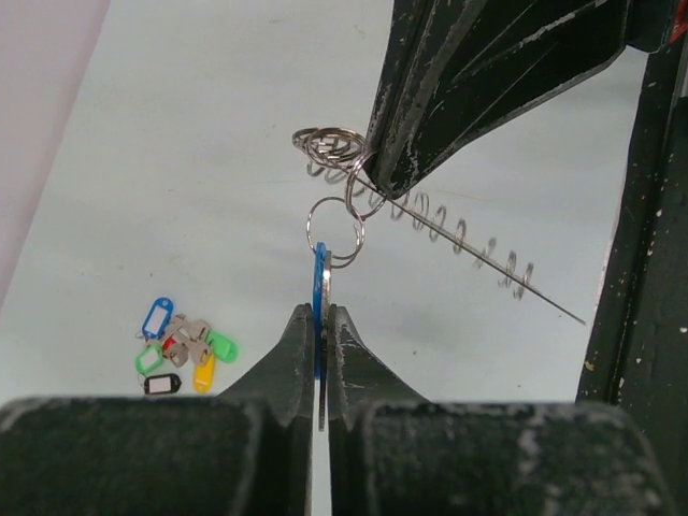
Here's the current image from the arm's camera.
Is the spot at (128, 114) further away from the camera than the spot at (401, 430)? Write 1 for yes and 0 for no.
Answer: 1
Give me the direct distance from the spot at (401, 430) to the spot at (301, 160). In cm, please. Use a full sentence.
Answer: Measured point to point, the spot at (401, 430) and the spot at (301, 160) are 48.1 cm apart.
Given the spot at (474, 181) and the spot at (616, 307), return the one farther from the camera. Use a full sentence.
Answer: Of the spot at (474, 181) and the spot at (616, 307), the more distant from the viewpoint is the spot at (474, 181).
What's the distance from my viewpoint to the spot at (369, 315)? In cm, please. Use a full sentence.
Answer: The distance from the camera to the spot at (369, 315) comes out to 43.4 cm.
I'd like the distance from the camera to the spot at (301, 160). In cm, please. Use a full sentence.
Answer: The distance from the camera to the spot at (301, 160) is 49.7 cm.
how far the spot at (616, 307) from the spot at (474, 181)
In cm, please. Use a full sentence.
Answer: In the real scene, the spot at (616, 307) and the spot at (474, 181) are separated by 15.6 cm, point to point.
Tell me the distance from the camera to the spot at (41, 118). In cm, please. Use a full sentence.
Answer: In this image, the depth of the spot at (41, 118) is roughly 63.0 cm.
